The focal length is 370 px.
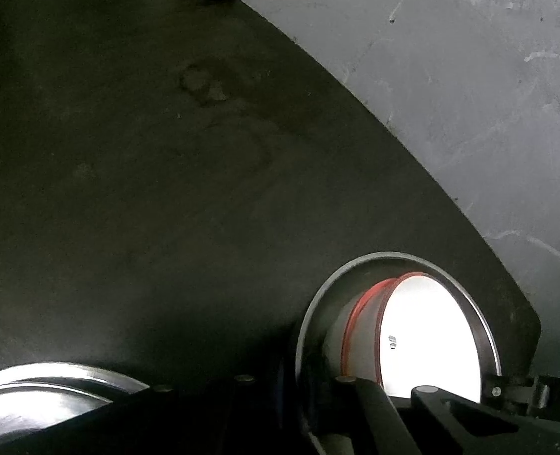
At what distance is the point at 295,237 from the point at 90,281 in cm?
13.0

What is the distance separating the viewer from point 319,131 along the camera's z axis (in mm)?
310

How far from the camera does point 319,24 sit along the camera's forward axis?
355mm

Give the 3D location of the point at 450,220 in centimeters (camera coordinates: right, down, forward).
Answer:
(15.6, -0.9, 31.9)

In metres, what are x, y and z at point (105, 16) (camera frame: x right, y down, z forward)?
(-0.174, -0.214, 0.299)

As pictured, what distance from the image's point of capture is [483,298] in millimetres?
285

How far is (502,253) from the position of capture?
324 millimetres

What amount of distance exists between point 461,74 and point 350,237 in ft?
0.598

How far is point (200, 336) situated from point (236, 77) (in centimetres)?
22.6

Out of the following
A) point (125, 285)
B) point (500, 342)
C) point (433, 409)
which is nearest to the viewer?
point (433, 409)

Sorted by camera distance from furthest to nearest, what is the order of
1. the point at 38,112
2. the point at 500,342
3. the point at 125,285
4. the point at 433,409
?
the point at 500,342, the point at 38,112, the point at 125,285, the point at 433,409

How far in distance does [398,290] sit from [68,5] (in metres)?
0.403

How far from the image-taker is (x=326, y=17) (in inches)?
13.57

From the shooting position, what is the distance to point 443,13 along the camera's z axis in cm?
26.4

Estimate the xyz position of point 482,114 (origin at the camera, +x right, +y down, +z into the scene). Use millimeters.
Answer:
(176, -105, 284)

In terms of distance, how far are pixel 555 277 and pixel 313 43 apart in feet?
1.135

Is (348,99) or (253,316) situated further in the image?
(348,99)

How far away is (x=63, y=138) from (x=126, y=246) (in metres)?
0.095

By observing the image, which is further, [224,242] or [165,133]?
[165,133]

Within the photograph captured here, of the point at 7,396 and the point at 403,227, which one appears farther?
the point at 403,227

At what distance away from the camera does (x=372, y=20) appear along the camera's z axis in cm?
31.4

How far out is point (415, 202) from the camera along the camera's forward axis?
1.025ft

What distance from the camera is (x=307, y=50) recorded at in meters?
0.380
